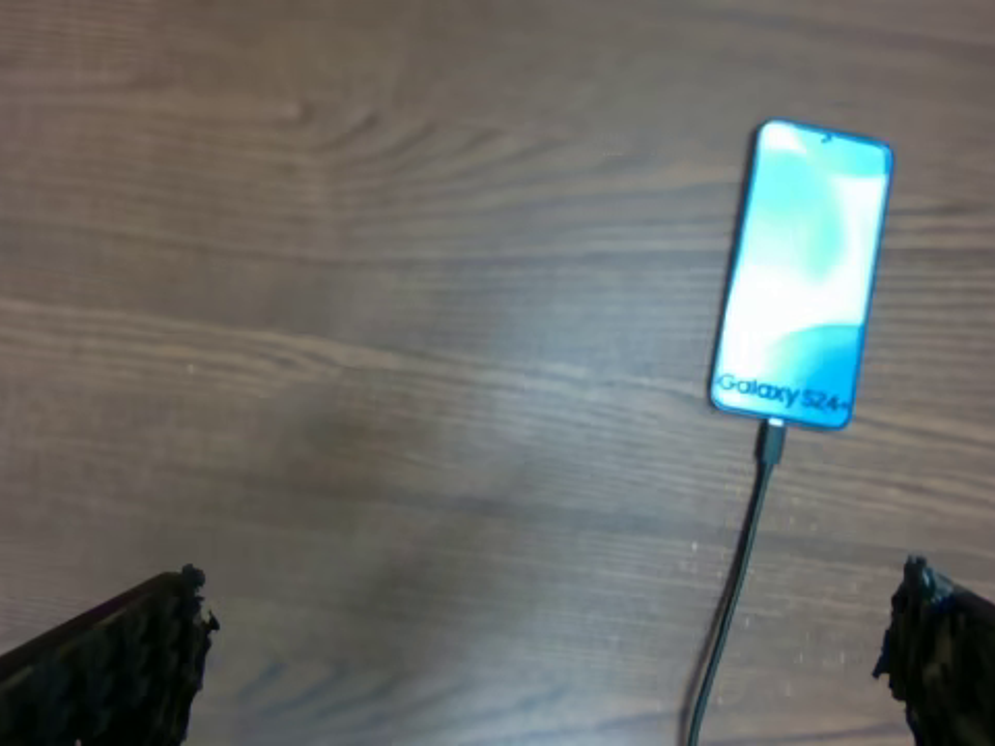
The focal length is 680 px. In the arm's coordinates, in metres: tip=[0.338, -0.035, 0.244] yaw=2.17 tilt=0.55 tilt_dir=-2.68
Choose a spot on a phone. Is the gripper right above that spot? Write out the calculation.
Phone: at (821, 173)
Where the gripper would land: (482, 481)
Offset right in the picture ≈ 0.178 m
Offset up in the picture ≈ 0.163 m
Picture right, in the arm's axes = (cos(yaw), sin(yaw)) = (cos(2.17), sin(2.17)) = (-0.564, 0.826)
Picture up, in the arm's axes = (-sin(yaw), cos(yaw)) = (-0.826, -0.564)
Move = offset right × picture right + offset up × picture up = 0.178 × (-0.564, 0.826) + 0.163 × (-0.826, -0.564) = (-0.235, 0.055) m
Goal = tip + move = (0.338, -0.035) + (-0.235, 0.055) = (0.103, 0.020) m
Length of the move = √((-0.235)² + 0.055²) = 0.241 m
Lined up (within 0.02 m)? 0.241 ≥ 0.02, so no
